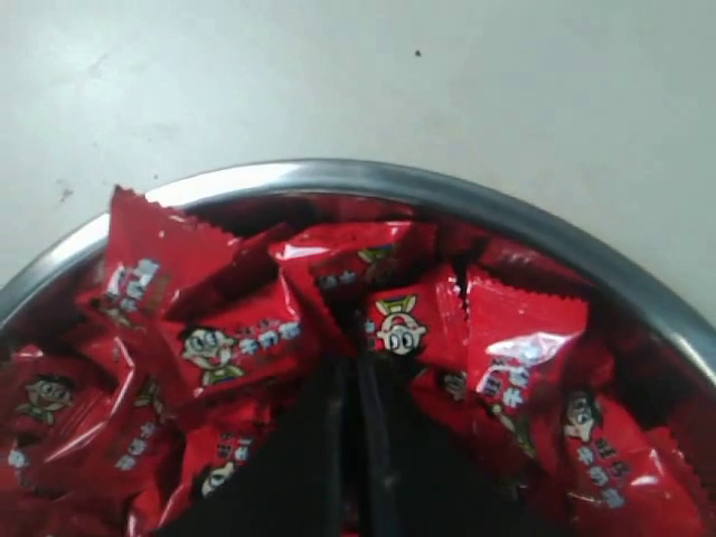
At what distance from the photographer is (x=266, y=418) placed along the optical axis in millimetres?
138

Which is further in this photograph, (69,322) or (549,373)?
(69,322)

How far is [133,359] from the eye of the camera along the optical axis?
0.143 metres

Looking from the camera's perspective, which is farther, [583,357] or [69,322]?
[69,322]

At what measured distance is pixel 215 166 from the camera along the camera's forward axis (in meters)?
0.175

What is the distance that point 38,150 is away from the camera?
189 millimetres

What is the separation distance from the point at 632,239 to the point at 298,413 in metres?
0.105

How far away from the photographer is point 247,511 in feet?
0.206

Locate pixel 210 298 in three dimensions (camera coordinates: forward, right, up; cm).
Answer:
(13.1, -3.5, -1.3)

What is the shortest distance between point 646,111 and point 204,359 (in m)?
0.130

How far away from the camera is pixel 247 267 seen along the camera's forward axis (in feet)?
0.440

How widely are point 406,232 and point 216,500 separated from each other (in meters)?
0.077

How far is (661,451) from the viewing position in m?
0.123

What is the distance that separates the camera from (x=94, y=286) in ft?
0.457

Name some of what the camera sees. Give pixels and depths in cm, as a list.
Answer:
- candies (236, 337): 12.5 cm

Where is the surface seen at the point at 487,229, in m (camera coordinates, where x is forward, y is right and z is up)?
(0.121, 0.029, 0.003)

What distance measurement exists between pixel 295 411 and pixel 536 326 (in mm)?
58
